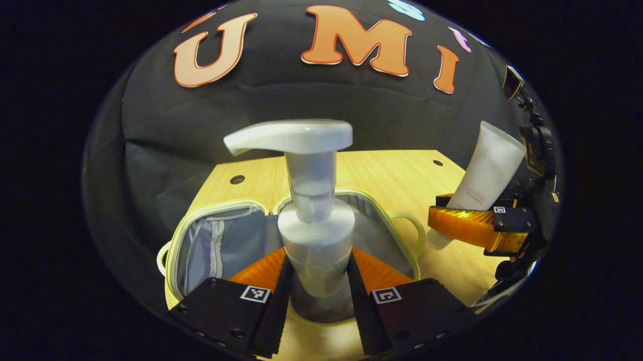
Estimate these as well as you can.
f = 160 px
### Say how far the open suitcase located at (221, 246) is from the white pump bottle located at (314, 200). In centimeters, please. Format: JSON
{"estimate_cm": 27.3}

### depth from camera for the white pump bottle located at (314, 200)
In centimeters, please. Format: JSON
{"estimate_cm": 8.2}

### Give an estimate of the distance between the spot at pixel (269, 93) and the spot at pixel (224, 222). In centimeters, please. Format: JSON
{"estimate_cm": 43.2}

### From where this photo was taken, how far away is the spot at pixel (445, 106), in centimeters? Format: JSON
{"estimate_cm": 46.6}

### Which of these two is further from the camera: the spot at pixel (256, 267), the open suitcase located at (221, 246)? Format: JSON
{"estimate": "open suitcase located at (221, 246)"}

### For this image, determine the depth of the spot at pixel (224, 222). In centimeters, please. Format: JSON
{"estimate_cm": 28.2}

